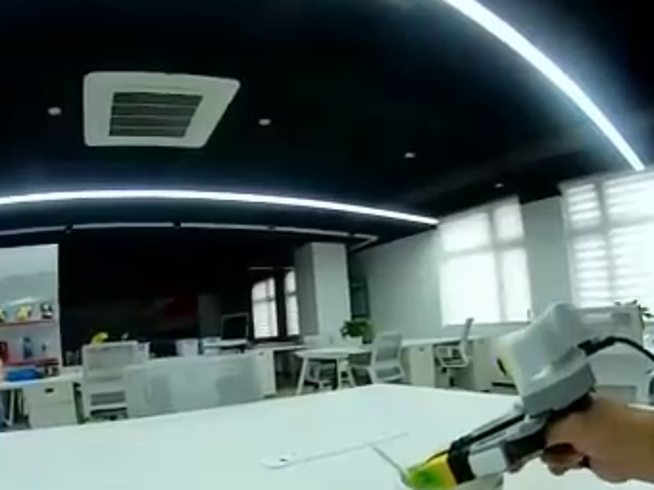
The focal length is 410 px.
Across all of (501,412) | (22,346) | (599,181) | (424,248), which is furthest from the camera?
(424,248)

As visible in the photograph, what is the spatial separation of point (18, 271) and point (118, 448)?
366.1cm

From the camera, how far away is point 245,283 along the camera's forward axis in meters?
5.935

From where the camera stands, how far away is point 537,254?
4.631m

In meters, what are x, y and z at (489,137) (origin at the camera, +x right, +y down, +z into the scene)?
(1.512, -1.082, 3.550)

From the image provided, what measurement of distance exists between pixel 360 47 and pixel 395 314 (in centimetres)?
494.7

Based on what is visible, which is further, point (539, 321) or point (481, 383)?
point (481, 383)

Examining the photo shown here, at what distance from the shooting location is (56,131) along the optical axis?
245.3 centimetres

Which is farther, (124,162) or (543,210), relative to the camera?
(543,210)

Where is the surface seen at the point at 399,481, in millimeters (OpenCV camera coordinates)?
(67, 200, 306)

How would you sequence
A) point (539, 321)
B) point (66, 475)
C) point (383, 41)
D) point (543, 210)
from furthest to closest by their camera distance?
point (543, 210)
point (383, 41)
point (66, 475)
point (539, 321)

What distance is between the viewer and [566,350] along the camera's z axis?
265mm

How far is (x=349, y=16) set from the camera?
205.1cm

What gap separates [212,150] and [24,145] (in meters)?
1.587

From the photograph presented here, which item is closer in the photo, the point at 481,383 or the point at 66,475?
the point at 66,475

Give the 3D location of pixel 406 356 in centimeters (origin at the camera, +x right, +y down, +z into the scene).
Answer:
(88.2, 118.2, 424.8)

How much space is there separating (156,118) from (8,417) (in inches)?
141.14

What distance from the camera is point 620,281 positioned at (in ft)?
12.107

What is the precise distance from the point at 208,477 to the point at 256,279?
562.4 cm

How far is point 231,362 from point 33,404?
227.5cm

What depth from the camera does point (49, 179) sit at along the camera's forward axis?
10.009ft

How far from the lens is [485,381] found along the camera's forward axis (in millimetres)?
4659

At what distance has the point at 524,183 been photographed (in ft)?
15.245
